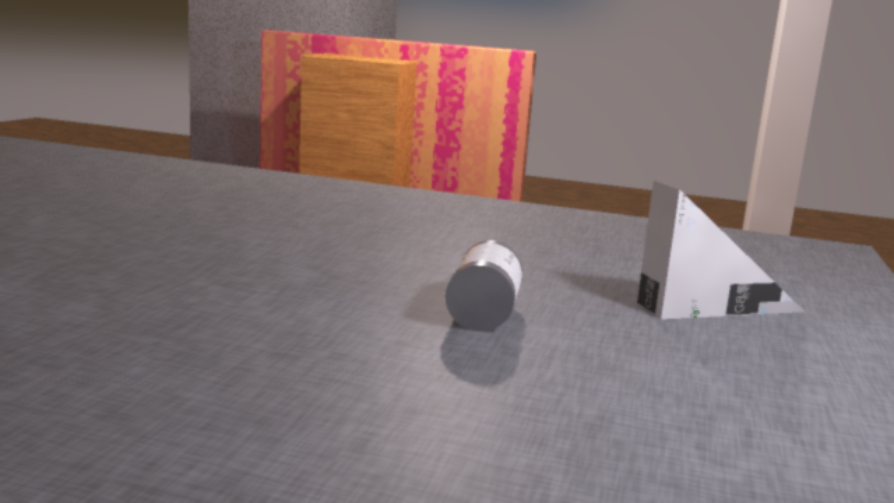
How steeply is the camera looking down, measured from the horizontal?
15 degrees.

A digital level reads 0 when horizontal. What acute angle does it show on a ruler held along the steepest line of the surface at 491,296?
90 degrees.

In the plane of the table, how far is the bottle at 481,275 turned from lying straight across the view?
80 degrees.

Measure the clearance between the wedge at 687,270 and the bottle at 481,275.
122 mm.

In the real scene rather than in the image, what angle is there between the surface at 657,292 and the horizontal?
90 degrees.

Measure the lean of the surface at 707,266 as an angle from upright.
0 degrees.

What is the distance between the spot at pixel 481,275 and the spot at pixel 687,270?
210 mm.

